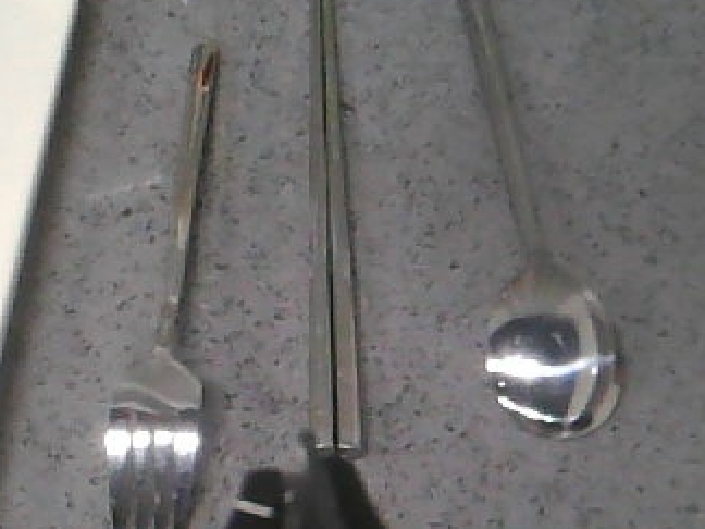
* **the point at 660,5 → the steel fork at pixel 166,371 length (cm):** 22.6
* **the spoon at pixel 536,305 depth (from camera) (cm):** 31.5
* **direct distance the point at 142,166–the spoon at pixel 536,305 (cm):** 13.2
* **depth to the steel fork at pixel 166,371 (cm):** 29.8
